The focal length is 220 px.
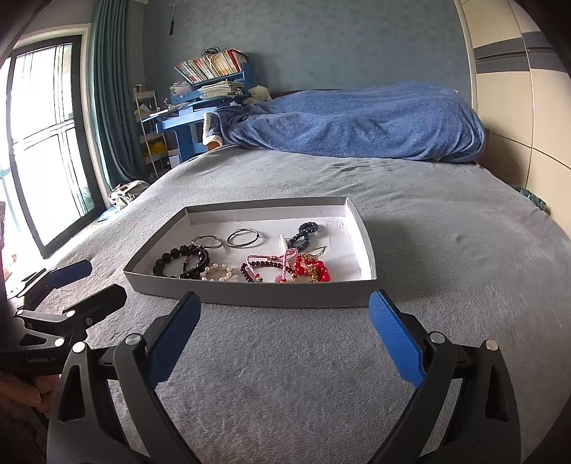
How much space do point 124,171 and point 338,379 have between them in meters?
2.111

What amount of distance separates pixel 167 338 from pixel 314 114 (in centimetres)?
108.3

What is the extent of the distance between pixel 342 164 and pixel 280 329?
2.050ft

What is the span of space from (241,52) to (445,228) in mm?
1871

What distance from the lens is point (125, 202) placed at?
131.5 cm

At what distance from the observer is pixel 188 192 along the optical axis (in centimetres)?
56.4

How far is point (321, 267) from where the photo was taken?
23.7 centimetres

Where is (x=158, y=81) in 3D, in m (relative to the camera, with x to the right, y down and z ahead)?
(-1.278, -1.568, 1.574)

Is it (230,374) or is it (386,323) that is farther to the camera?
(230,374)

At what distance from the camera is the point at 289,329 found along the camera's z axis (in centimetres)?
18.6

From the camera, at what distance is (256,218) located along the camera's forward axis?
36.9cm

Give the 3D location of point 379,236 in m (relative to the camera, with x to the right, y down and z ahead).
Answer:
(0.143, 0.002, 0.306)

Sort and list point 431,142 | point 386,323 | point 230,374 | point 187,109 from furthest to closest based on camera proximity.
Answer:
point 187,109, point 431,142, point 230,374, point 386,323

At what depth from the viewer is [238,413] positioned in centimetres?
11.9

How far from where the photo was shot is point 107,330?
0.179m

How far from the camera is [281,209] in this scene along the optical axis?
358mm

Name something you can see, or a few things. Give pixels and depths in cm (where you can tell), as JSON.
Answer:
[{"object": "pearl bracelet", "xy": [216, 272]}, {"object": "window", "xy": [43, 142]}, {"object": "shallow grey cardboard tray", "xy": [249, 294], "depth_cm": 20.1}, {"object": "black bead bracelet", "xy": [166, 258]}, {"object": "dark red bead bracelet", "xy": [264, 267]}]

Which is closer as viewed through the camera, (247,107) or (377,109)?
(377,109)
